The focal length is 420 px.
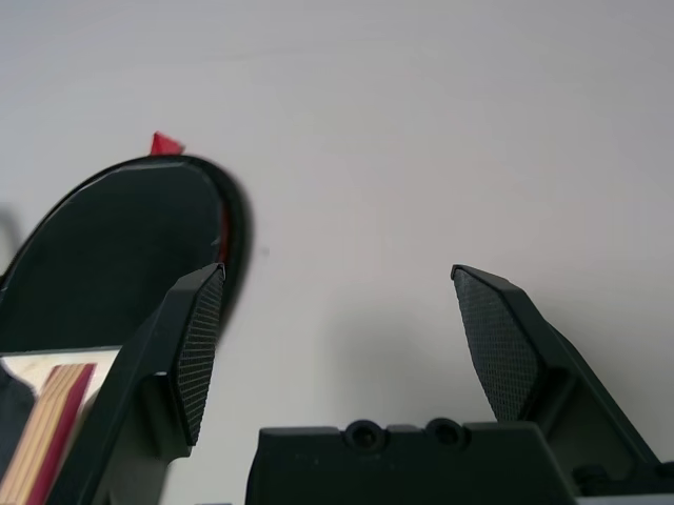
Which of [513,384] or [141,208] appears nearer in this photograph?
[513,384]

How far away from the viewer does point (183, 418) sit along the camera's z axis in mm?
85

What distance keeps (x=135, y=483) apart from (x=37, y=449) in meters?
0.18

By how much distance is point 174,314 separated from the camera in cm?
9.4

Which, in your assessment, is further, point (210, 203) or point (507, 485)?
point (210, 203)

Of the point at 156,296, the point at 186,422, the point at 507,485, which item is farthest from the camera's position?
the point at 156,296

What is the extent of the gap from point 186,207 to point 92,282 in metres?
0.08

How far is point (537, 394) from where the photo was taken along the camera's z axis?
0.09 meters

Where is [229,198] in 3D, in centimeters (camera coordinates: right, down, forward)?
(-6.6, -3.5, 26.9)

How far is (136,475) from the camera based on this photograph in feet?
0.24

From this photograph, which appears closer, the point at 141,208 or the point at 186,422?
the point at 186,422

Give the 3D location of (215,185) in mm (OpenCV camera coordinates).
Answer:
(-77, -44, 275)

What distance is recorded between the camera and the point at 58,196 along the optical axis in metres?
0.33

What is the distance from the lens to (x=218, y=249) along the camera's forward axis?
247mm

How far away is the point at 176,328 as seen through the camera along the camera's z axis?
89 mm

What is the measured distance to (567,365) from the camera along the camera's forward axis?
0.268 ft

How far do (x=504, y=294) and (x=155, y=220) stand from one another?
0.24 m

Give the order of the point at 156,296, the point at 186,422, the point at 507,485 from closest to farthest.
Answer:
the point at 507,485 < the point at 186,422 < the point at 156,296

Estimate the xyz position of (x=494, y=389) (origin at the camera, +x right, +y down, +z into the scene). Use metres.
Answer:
(0.041, 0.035, 0.104)

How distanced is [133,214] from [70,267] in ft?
0.18

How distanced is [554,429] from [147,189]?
0.919 feet

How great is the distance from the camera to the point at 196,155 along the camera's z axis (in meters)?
0.31
